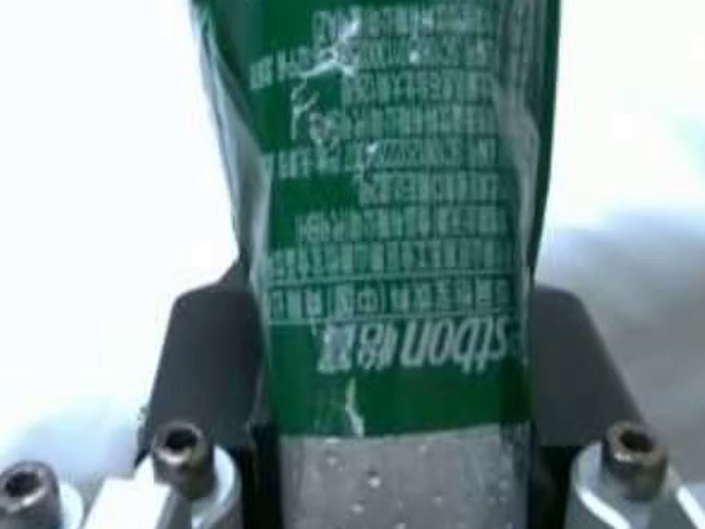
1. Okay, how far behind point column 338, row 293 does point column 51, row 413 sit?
0.204 m
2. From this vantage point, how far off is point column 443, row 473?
0.090 m
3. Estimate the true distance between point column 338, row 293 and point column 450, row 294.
0.013 m
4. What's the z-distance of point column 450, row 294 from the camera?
0.089 m
